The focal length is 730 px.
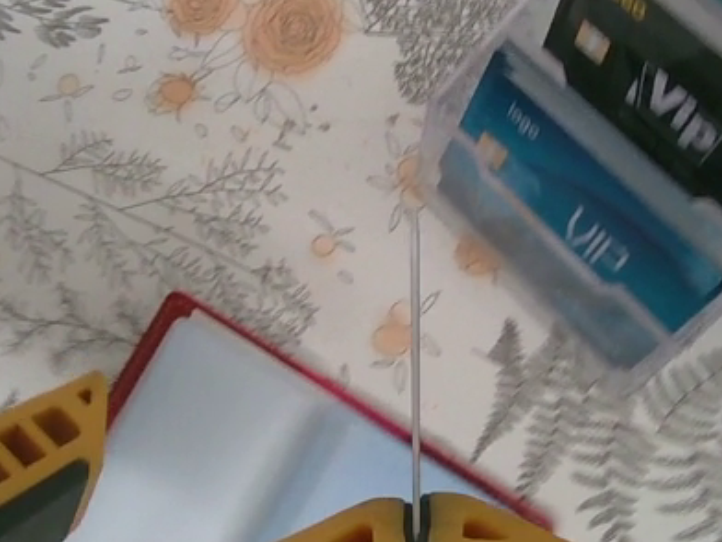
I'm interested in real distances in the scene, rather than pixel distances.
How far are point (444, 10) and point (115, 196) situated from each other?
0.147m

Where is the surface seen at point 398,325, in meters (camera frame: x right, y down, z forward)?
(0.014, 0.019, 0.256)

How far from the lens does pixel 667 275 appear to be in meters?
0.196

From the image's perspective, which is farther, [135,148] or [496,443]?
[135,148]

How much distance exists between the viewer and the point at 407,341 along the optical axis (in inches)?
10.01

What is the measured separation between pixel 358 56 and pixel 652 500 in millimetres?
189

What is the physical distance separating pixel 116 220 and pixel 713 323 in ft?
0.731

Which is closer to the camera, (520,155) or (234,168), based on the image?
(520,155)

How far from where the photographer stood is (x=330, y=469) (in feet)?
0.817

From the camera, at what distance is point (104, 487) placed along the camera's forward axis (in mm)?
267

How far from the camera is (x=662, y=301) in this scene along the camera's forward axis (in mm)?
200

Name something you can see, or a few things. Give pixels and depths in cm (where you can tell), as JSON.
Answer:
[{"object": "open card holder", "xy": [247, 439], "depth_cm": 25.6}, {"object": "clear box", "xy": [454, 148]}]

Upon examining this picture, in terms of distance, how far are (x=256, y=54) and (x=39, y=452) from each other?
0.174 metres

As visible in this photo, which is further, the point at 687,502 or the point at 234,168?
the point at 234,168

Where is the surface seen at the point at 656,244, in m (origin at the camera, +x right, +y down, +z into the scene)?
(0.082, -0.007, 0.195)

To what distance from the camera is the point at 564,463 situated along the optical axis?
23.4cm

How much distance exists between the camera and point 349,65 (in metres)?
0.278

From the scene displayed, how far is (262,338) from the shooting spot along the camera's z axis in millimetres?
268
